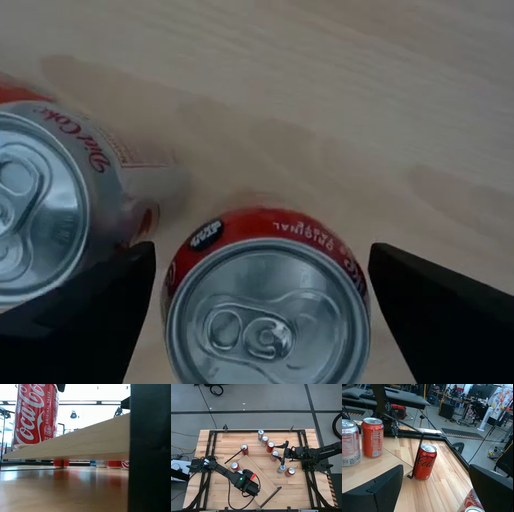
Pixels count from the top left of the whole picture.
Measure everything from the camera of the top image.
Input: How much space is there between your fingertips and the red Coca-Cola can @ (265, 311)?
Output: 20mm
